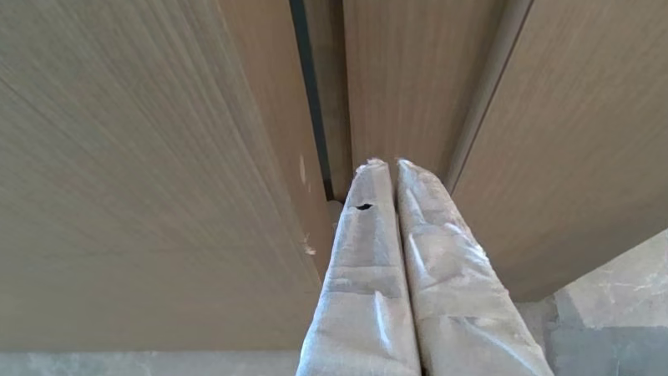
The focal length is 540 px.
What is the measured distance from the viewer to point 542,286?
2.006 ft

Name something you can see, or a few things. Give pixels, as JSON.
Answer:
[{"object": "wood-grain panel", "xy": [61, 149]}]

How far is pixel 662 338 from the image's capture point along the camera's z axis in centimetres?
66.2

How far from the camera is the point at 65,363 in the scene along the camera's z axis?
68.6cm

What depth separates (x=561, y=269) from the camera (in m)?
0.53

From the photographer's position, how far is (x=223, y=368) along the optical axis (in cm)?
67.4

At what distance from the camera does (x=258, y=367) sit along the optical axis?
672 millimetres

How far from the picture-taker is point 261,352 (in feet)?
2.23

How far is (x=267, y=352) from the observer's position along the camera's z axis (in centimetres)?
67.7
